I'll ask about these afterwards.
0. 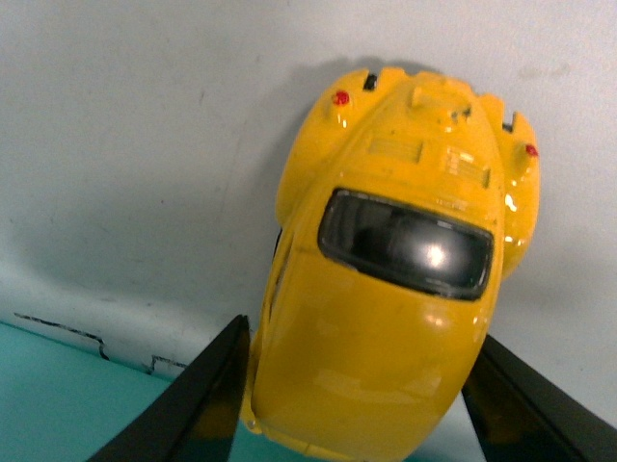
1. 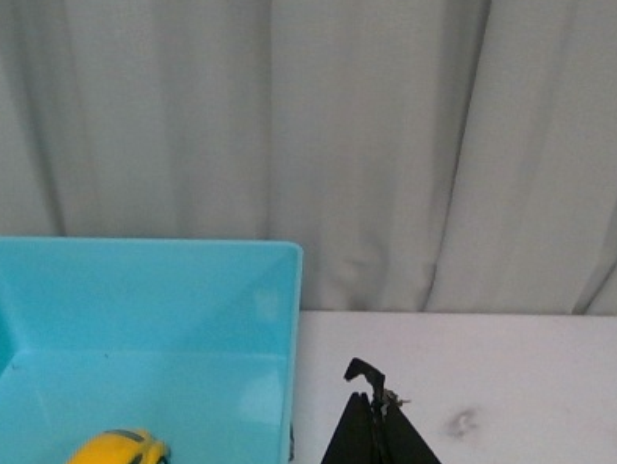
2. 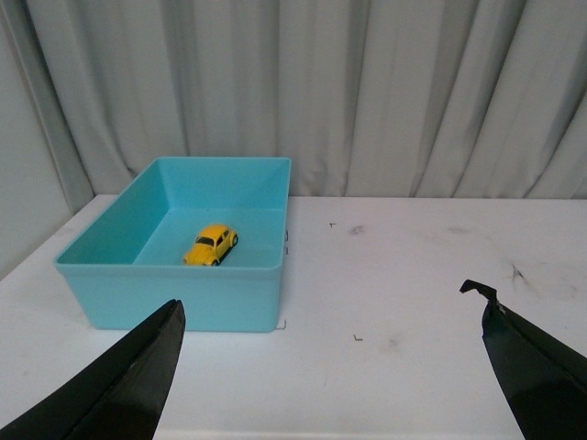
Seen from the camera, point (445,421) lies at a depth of 34.0cm.
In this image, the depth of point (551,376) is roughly 7.6cm.
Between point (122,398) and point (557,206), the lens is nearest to point (122,398).
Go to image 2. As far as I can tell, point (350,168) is 64.8cm from the camera.
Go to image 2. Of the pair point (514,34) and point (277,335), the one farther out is point (514,34).
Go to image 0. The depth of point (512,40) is 6.9cm.
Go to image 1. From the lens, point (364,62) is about 41.4cm away.
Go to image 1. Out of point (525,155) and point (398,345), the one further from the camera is point (398,345).
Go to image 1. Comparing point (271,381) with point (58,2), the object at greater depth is point (271,381).
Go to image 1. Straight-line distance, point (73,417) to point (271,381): 14.5cm.
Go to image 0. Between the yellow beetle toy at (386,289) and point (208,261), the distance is 5.9cm.
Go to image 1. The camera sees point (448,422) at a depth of 44.2cm.
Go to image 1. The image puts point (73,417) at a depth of 43.7cm.
